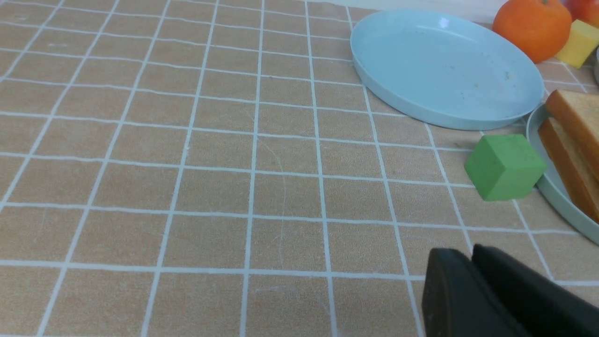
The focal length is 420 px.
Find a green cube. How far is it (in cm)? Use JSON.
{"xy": [504, 166], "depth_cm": 28.6}
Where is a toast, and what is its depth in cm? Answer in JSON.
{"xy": [581, 184], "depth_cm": 31.1}
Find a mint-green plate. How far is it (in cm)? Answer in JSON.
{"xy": [550, 184], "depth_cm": 30.5}
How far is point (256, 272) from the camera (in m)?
0.24
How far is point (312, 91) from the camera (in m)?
0.37
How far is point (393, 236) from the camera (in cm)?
27.4
